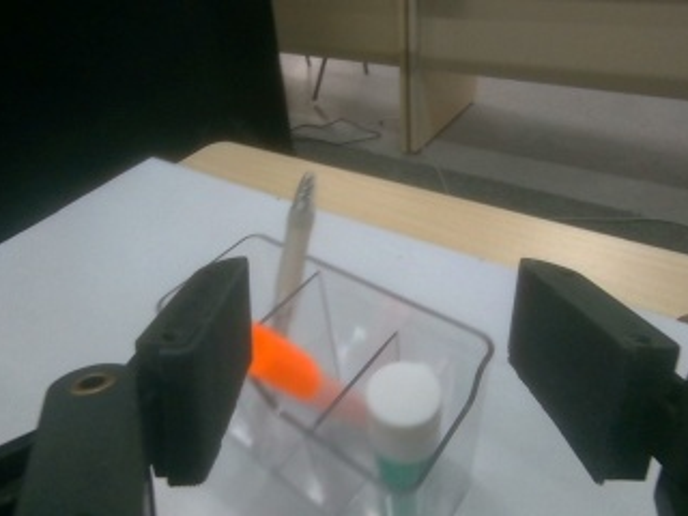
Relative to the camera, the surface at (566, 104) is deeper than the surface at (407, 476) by 193.3 cm.
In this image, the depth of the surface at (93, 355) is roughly 31.6 cm.
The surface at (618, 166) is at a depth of 167.4 cm.
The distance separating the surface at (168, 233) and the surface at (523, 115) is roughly 197.2 cm.
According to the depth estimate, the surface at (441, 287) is 33.4 cm from the camera.
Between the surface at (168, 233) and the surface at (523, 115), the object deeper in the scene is the surface at (523, 115).
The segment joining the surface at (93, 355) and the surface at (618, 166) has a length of 182.5 cm.
